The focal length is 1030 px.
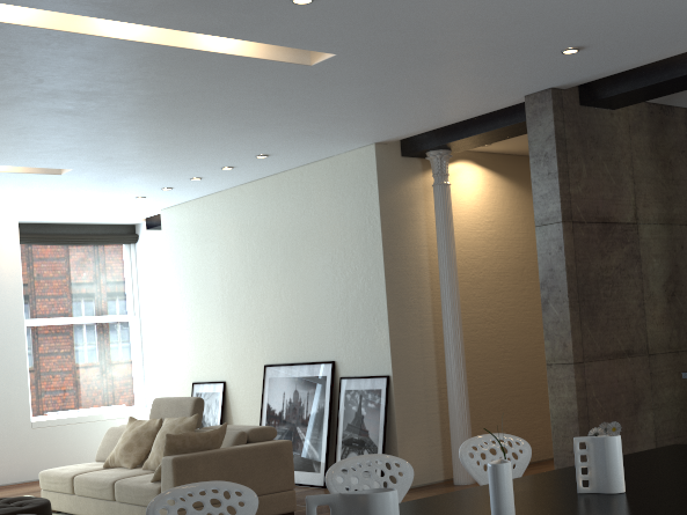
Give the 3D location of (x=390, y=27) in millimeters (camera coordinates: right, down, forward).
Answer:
(264, -1260, 5684)

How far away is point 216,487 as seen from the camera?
369cm

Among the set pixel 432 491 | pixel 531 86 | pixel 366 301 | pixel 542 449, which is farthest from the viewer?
pixel 542 449

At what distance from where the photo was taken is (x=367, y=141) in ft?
29.1

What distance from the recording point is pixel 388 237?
890 cm

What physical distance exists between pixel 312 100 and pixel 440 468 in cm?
358

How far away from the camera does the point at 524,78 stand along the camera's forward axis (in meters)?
6.98

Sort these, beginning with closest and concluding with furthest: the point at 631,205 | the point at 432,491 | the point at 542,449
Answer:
the point at 631,205, the point at 432,491, the point at 542,449

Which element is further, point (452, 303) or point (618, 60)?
point (452, 303)

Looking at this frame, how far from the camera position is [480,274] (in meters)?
9.51

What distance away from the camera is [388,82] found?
689 cm

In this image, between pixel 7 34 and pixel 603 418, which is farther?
pixel 603 418

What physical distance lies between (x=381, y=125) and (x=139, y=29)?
2.89 m

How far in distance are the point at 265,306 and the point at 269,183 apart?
1.22 metres

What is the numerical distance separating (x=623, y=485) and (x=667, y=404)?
4738 mm

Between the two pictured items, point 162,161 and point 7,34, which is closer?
point 7,34

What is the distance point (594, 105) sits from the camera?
7.50 metres

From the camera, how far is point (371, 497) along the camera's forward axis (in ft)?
8.65

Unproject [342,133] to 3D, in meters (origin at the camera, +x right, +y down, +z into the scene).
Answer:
(0.00, -1.01, 8.46)

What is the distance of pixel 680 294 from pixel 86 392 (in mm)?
7623

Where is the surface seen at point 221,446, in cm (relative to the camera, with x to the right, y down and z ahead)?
(-92, 144, 786)

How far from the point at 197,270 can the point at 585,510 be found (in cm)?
879

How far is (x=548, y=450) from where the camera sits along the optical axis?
9.80m
